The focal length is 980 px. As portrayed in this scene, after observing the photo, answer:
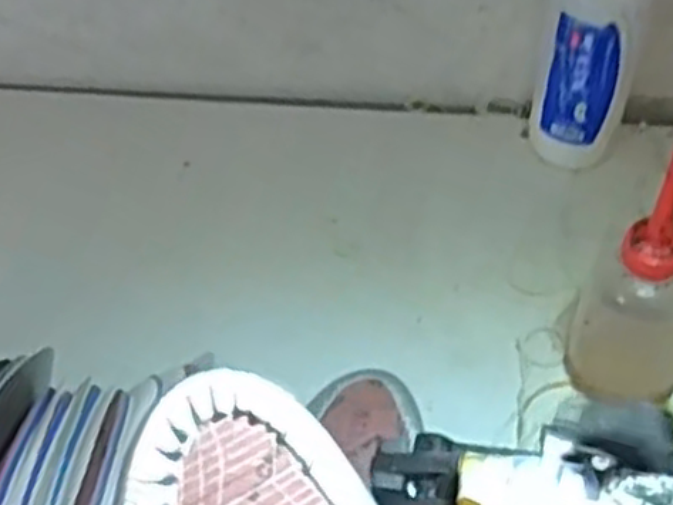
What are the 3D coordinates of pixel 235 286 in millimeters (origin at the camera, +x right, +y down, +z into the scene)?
(-60, 21, 588)

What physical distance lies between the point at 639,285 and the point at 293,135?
0.903 ft

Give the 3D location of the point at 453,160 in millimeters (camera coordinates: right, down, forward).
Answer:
(75, -60, 630)

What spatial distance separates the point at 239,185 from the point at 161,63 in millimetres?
103

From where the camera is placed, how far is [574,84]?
0.553 m

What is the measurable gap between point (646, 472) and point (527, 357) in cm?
22.6

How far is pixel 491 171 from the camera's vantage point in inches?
24.47

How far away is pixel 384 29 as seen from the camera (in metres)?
0.615

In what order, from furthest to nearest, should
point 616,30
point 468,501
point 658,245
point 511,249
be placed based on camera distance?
point 511,249 > point 616,30 > point 658,245 > point 468,501

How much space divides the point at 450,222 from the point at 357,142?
3.46 inches

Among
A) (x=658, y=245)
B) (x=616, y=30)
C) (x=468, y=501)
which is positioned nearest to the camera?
(x=468, y=501)

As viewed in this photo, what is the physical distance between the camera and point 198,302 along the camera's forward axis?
0.580 metres

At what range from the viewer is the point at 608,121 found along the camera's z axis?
22.93 inches

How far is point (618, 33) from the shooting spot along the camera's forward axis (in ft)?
1.697

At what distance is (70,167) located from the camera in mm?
638

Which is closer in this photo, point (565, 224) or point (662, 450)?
point (662, 450)

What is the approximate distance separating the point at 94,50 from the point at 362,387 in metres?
0.296

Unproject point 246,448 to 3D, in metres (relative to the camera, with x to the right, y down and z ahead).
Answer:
(-0.022, 0.049, 0.241)

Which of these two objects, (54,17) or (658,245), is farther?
(54,17)

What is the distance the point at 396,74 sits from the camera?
0.642 m

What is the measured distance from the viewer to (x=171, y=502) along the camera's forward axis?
0.750ft

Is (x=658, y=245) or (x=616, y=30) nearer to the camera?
(x=658, y=245)

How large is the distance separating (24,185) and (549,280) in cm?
33.1
